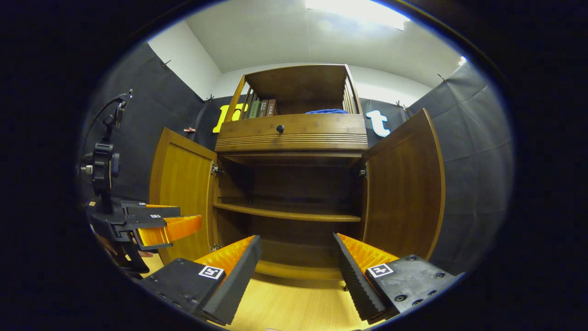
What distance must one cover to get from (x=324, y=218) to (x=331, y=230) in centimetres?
36.1

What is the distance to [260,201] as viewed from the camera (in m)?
0.76

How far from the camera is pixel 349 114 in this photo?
0.45 m

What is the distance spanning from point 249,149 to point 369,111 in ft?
3.43

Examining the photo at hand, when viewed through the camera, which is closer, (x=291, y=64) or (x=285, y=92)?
(x=285, y=92)

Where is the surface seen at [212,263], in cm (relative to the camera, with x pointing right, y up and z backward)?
(-6.2, -8.0, -7.5)

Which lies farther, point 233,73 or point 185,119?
point 233,73

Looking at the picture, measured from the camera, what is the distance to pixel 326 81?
68.5 cm

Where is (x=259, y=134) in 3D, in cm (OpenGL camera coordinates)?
(-12.3, 13.7, -48.6)

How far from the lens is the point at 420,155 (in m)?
0.17

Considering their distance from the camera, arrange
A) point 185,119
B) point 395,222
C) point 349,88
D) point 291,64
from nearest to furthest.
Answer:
point 395,222
point 349,88
point 185,119
point 291,64

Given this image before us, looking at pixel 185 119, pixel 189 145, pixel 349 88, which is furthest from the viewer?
pixel 185 119

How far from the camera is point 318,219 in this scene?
1.394 feet

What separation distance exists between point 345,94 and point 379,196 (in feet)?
2.33

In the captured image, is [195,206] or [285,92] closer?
[195,206]

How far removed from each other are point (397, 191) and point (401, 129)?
13.6cm

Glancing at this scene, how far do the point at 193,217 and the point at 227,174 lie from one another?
0.39m

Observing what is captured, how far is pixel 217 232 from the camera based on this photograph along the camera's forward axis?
1.565 feet

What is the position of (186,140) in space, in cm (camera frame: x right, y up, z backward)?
(-32.5, 9.7, -34.4)

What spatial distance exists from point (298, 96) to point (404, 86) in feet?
5.49

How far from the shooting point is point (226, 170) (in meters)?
0.57

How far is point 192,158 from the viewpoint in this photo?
0.38 meters

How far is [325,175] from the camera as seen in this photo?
0.75 m
